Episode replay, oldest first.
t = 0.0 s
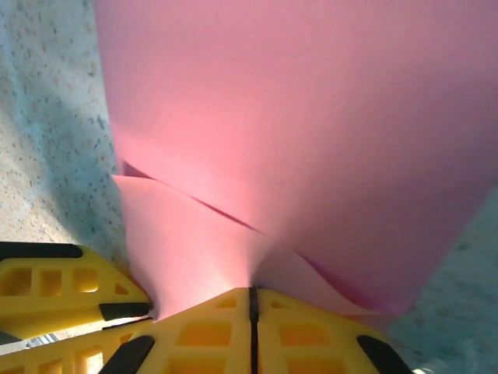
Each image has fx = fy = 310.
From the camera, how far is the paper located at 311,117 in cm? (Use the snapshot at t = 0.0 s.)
6cm
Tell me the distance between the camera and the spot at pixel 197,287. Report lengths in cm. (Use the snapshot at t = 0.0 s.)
11cm
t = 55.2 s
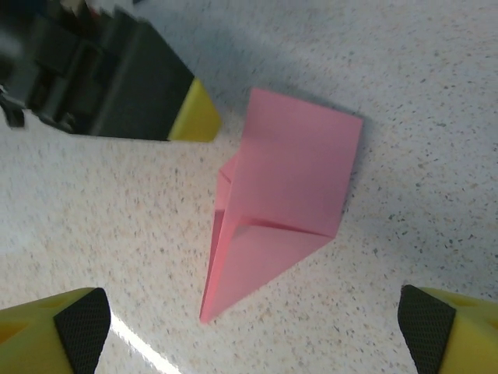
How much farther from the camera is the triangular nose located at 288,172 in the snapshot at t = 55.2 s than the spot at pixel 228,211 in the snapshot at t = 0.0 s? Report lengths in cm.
15cm
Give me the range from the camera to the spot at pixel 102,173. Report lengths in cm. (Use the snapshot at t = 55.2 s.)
30cm
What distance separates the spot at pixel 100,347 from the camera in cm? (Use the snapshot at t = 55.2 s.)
9cm
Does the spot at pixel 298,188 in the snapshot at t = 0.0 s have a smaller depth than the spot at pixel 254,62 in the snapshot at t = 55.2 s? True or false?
True
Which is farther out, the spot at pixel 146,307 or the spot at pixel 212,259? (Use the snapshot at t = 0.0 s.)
The spot at pixel 146,307
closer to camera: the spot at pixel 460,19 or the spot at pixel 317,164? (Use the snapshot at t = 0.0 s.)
The spot at pixel 460,19
